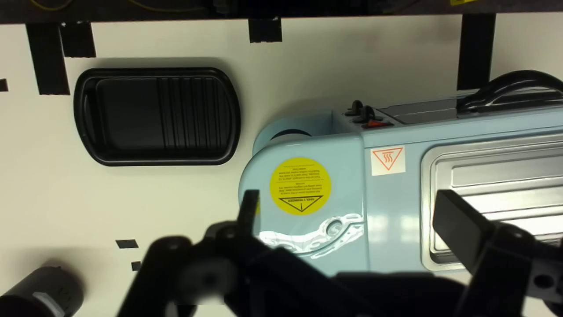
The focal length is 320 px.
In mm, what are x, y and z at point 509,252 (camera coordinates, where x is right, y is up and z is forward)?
(69, -28, 98)

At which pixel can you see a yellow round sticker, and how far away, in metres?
(300, 186), 0.343 metres

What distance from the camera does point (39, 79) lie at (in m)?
0.528

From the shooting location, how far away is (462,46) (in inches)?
19.59

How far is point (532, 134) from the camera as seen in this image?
33.0 centimetres

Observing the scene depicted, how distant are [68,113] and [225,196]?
0.296m

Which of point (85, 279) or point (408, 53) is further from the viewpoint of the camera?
point (85, 279)

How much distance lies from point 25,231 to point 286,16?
0.616 metres

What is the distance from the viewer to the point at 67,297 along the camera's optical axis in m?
0.590

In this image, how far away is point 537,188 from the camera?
35.2 cm

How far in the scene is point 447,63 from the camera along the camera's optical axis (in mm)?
505

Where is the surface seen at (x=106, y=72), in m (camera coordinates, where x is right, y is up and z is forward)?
(-0.275, 0.134, 0.503)

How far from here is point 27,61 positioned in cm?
52.0

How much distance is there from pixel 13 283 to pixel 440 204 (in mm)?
814

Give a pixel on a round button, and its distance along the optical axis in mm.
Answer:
(334, 227), 354 mm

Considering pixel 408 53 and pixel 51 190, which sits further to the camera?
pixel 51 190

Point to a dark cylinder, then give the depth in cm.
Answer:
[48, 288], 56.6 cm

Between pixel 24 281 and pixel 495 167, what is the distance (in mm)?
754

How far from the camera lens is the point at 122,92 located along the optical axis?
1.737 ft

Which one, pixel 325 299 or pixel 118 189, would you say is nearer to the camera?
pixel 325 299
